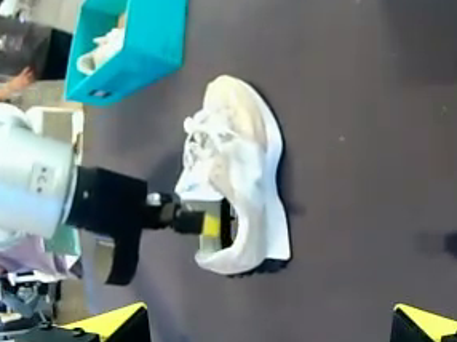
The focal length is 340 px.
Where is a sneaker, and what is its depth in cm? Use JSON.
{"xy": [234, 138], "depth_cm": 41.9}
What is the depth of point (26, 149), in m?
0.23
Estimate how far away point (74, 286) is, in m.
3.58
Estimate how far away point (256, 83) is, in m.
0.50
